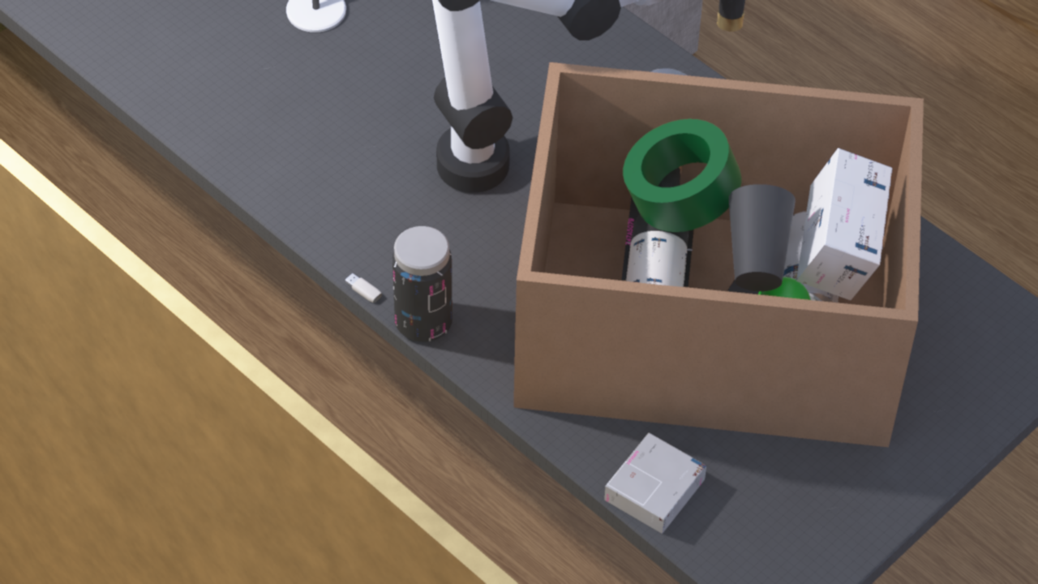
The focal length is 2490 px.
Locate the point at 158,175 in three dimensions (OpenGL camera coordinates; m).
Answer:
(-0.570, 0.184, -3.942)

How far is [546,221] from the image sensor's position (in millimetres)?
2697

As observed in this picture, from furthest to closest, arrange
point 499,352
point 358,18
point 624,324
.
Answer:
1. point 358,18
2. point 499,352
3. point 624,324

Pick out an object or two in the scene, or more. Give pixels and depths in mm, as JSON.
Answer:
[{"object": "cup", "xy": [760, 234], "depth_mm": 2552}]

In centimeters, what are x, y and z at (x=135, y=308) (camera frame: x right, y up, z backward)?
(-37.7, -1.6, -245.2)

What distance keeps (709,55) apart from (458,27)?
1526 mm

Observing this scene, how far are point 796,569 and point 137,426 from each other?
2.334ft

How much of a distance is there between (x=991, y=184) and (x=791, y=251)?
131.7cm

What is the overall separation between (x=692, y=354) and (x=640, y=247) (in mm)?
144

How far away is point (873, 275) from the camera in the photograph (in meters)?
2.781

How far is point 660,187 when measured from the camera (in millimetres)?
2600

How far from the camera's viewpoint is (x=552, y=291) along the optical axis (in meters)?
2.501

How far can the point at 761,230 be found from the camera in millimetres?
2553

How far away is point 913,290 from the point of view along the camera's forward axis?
2.492 metres

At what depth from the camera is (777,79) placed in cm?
408.9

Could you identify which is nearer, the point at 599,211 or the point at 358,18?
the point at 599,211

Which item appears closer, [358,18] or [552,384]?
[552,384]

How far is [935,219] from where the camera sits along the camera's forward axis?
3911 millimetres
